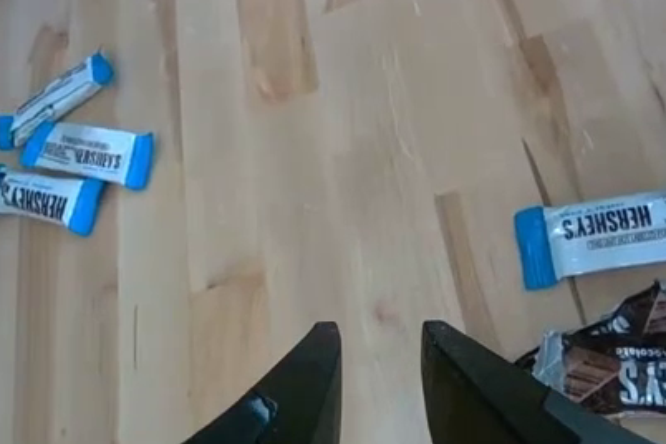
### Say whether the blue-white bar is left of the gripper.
nope

